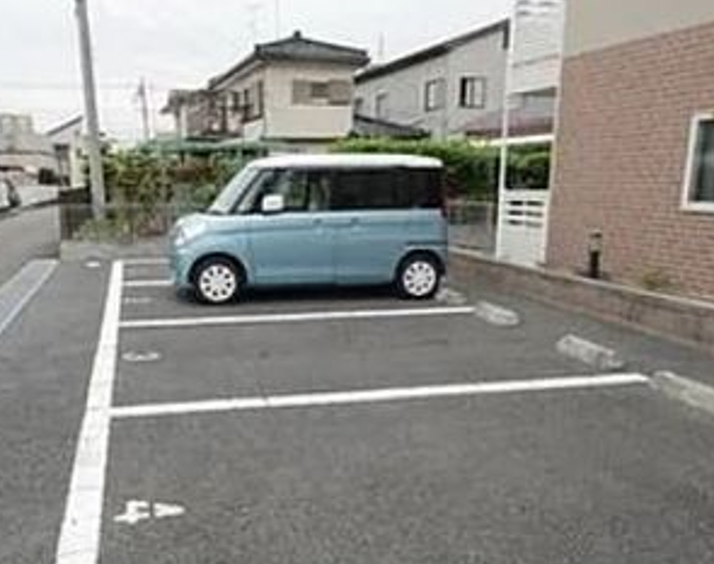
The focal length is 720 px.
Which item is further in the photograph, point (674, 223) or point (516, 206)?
point (516, 206)

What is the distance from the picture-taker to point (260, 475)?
11.9 ft

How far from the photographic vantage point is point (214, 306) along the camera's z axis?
8.28m

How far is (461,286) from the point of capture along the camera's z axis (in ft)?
32.2

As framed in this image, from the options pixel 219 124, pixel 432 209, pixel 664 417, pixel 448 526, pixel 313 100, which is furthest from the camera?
pixel 219 124

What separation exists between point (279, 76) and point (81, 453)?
20.7m

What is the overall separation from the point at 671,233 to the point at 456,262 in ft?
11.9

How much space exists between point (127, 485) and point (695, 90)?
21.2 ft

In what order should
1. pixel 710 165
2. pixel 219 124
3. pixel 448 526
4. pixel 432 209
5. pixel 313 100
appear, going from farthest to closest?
pixel 219 124 → pixel 313 100 → pixel 432 209 → pixel 710 165 → pixel 448 526

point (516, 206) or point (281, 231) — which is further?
point (516, 206)

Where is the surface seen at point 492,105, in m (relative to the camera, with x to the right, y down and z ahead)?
(4.63, -5.98, 24.99)

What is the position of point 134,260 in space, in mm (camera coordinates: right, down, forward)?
(-3910, -358, 12811)

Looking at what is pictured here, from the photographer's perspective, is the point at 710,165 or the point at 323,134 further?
the point at 323,134

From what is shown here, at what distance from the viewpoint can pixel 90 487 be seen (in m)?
3.48

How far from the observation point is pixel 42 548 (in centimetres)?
291

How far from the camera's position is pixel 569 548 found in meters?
2.88

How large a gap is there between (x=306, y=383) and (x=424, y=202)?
4.07m

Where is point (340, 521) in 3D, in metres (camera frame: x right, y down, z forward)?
(-0.07, 1.06, 3.13)

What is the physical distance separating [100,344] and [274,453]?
3137 millimetres

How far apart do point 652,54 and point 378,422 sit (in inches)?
219

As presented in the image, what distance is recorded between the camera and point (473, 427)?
14.1ft

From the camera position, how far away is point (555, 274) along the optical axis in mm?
8145

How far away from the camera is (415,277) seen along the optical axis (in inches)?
343
